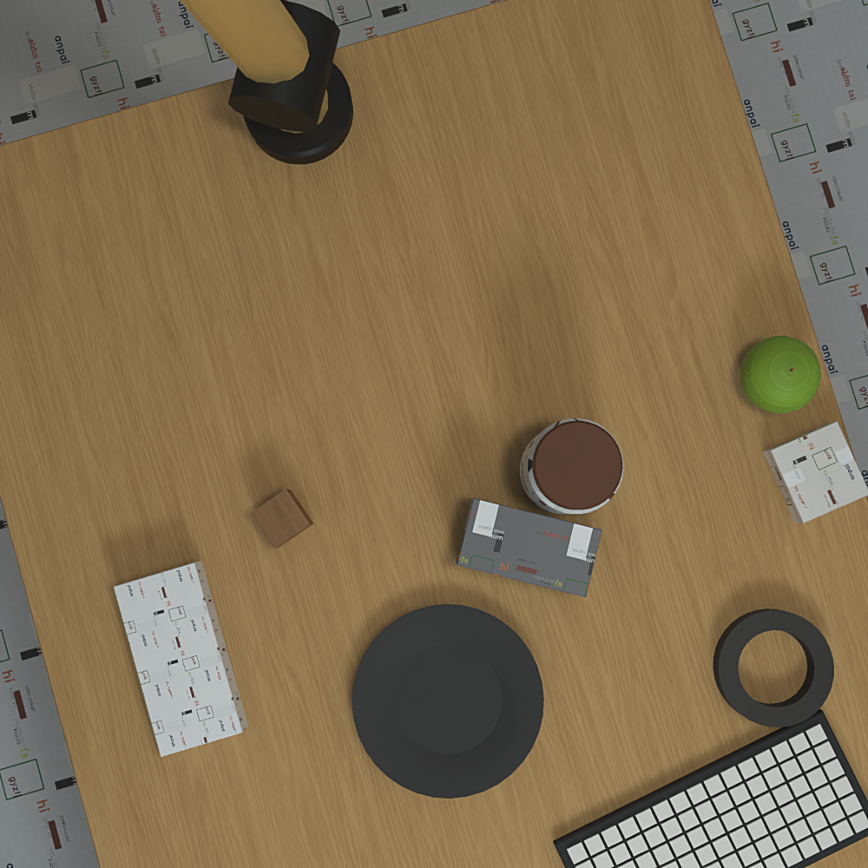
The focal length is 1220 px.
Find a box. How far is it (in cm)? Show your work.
Location: (816, 472)
Opposite edges: (800, 435), (832, 510)
Apparent size = √((832 − 800)² + (510 − 435)²) = 82 px
Actual size ≈ 8.1 cm
Distance = focal length × actual size / apparent size = 1220 × 8.1 / 82 = 120.5 cm
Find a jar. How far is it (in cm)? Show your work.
Location: (572, 467)
Opposite edges: (571, 418), (571, 513)
Apparent size = 513 − 418 = 95 px
Actual size ≈ 8.7 cm
Distance = focal length × actual size / apparent size = 1220 × 8.7 / 95 = 111.7 cm
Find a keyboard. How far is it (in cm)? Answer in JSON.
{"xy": [737, 811], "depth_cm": 121.2}
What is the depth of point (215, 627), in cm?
121.5
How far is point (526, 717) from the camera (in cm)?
121.9
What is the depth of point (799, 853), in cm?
120.9
